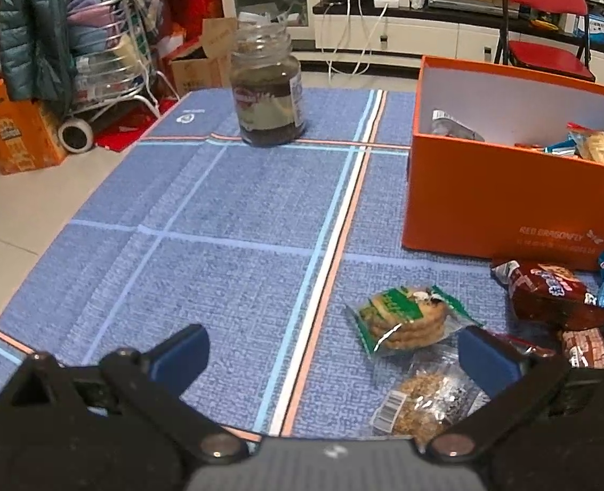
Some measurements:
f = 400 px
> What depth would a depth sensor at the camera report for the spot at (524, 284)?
The depth is 22.4 centimeters.
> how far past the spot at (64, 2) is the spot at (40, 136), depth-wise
The gap is 31.6 centimeters.
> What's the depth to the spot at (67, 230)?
38.0 centimeters or so.
